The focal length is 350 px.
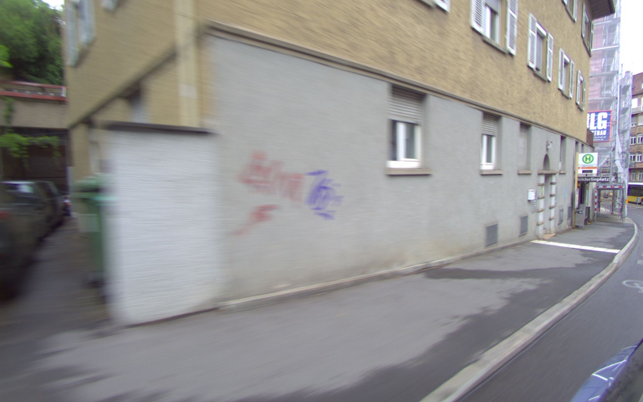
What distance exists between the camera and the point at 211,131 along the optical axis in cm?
384

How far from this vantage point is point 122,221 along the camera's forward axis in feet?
10.9

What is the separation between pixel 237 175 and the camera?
401 centimetres

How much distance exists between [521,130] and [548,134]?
2.54 meters

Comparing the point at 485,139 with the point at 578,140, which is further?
the point at 578,140

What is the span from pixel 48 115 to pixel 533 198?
2228cm

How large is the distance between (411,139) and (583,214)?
14.0m

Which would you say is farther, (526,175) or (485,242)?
(526,175)

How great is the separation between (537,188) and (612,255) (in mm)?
2832

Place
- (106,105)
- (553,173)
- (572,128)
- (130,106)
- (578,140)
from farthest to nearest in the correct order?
(578,140) > (572,128) > (553,173) > (106,105) > (130,106)

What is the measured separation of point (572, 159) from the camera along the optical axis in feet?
51.3

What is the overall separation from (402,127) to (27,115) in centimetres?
1973

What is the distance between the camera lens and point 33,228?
604 centimetres

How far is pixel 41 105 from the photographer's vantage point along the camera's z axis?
17884mm

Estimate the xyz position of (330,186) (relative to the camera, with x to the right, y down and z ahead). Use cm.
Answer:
(12, -19, 500)

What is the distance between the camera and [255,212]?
4.19 m

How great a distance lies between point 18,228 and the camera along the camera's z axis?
4.80m

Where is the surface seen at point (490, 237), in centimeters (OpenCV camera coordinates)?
(427, 89, 889)

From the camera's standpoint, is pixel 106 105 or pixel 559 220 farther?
pixel 559 220

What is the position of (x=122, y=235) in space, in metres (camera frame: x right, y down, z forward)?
(-1.88, 0.32, 3.31)

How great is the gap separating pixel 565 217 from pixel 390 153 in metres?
12.2

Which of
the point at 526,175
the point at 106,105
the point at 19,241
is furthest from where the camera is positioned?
the point at 526,175

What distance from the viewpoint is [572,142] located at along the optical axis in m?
15.6
